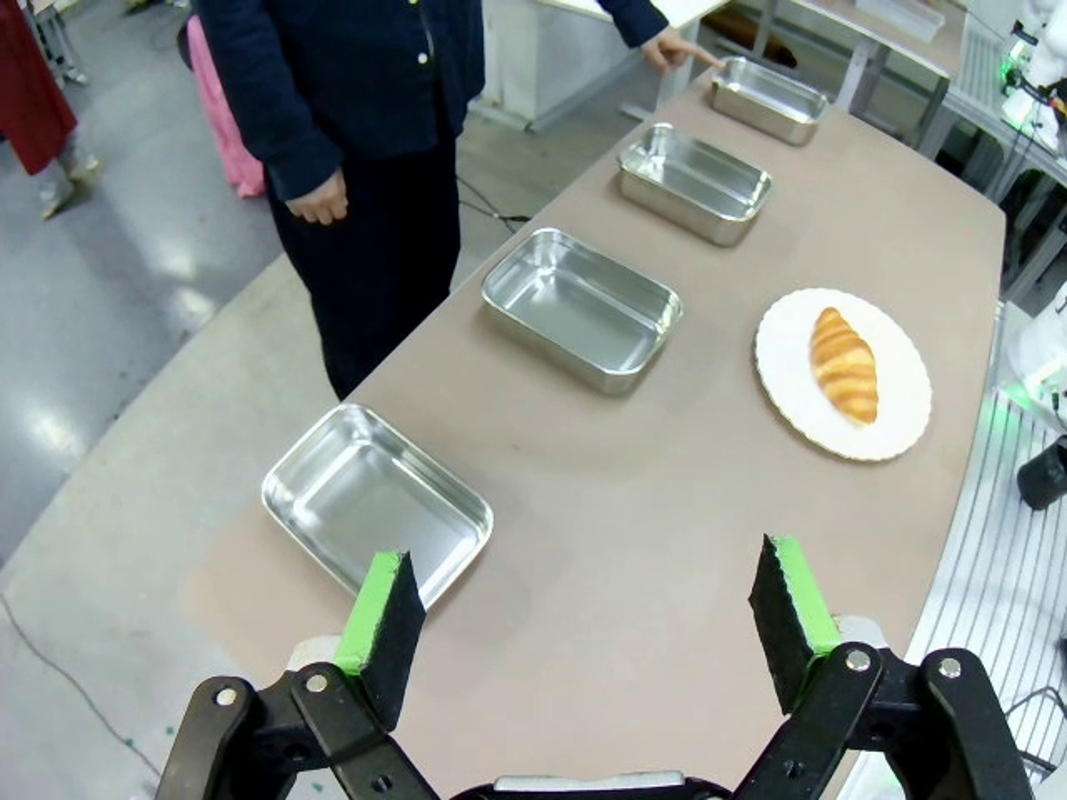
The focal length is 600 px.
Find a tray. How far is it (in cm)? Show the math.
Position in the image: (357, 492)
Edge pixels: (326, 568), (424, 453)
Span in pixels = sqrt((424 - 326)^2 + (568 - 453)^2) = 151 px
Real span ≈ 12.9 cm
Distance = focal length * real span / span in pixels = 600 * 12.9 / 151 = 51.3 cm
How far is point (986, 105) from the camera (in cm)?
128.9
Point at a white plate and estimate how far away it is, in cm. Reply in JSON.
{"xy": [784, 337], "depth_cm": 62.8}
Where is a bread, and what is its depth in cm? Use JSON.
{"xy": [842, 359], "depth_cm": 59.0}
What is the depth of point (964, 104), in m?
1.300
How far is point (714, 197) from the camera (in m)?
0.744
